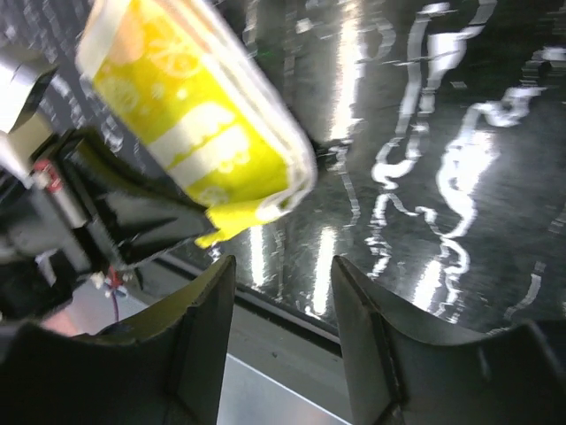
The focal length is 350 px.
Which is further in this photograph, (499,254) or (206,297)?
(499,254)

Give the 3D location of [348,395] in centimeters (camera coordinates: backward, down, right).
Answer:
(-38.7, 20.1, 6.9)

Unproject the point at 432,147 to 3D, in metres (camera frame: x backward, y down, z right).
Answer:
(-0.200, -0.040, 0.084)

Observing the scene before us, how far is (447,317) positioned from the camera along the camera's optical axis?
0.856 feet

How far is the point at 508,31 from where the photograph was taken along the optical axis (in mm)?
155

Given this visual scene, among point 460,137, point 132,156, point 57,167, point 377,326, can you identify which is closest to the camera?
point 377,326

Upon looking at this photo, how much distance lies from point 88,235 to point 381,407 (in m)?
0.236

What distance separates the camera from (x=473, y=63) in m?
0.168

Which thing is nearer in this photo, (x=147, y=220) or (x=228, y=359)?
(x=147, y=220)

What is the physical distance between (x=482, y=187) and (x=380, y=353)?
163 mm

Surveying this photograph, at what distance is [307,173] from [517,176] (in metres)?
0.125

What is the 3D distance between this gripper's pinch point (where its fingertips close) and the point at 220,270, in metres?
0.036

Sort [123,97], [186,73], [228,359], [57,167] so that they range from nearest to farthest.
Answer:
[57,167]
[186,73]
[123,97]
[228,359]

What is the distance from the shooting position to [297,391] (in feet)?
1.464

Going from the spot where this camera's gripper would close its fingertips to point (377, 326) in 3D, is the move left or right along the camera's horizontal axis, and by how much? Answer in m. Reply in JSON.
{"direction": "right", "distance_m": 0.022}

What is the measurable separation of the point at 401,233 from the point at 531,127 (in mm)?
100

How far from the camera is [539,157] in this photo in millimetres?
175

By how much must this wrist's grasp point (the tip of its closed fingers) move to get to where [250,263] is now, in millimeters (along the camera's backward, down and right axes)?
(-203, 28, -35)

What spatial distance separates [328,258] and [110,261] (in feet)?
0.559

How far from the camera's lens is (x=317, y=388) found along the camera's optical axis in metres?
0.412

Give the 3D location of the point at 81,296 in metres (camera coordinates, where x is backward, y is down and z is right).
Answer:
(-0.714, 0.166, -0.426)

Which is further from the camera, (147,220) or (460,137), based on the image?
(147,220)

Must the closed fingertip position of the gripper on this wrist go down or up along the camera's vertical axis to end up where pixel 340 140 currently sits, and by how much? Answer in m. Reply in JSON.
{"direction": "up", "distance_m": 0.069}

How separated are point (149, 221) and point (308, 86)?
6.02 inches

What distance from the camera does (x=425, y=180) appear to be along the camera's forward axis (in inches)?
8.35

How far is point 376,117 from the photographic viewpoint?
207mm

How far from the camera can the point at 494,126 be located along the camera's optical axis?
17.8 cm
